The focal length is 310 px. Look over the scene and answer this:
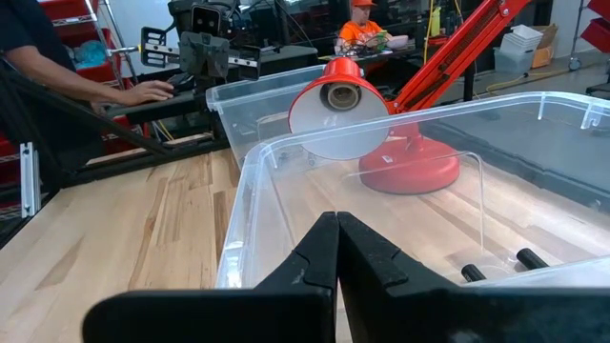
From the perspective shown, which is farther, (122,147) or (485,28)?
(122,147)

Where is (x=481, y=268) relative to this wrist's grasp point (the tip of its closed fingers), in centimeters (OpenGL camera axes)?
(14.3, -6.8, -16.7)

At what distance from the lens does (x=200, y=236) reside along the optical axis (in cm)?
37.7

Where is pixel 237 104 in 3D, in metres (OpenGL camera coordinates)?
(-0.119, 0.110, -0.505)

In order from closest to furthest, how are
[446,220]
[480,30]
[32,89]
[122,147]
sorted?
1. [446,220]
2. [480,30]
3. [32,89]
4. [122,147]

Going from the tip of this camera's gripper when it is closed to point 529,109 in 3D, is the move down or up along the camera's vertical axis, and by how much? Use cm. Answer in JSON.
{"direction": "up", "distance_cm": 7.4}

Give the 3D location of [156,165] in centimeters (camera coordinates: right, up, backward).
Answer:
(-30.4, 1.3, -61.0)

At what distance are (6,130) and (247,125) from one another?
18.40 inches

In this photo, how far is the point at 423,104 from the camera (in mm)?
409

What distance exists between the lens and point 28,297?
1.068 feet

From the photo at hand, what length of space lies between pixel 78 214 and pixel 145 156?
180 mm

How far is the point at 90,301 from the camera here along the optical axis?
0.31m

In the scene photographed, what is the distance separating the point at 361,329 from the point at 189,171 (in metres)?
0.54

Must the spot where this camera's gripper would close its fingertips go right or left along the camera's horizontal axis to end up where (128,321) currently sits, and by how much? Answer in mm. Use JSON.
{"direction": "left", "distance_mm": 31}

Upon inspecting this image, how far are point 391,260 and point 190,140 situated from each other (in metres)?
0.68

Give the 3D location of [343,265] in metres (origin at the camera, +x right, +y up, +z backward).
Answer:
(0.009, -0.027, -0.088)

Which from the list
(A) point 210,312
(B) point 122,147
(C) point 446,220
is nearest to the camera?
(A) point 210,312

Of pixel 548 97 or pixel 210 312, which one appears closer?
pixel 210 312

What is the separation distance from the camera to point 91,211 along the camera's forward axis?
1.559 ft

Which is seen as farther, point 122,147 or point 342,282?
point 122,147

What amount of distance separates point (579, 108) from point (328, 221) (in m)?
0.27

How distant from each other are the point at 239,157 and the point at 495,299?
0.53 m

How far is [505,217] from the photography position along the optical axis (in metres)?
0.33

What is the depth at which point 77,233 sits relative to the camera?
42.2 centimetres

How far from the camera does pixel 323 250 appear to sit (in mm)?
74

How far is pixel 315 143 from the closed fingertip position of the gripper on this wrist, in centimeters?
13.4

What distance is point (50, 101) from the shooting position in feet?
1.97
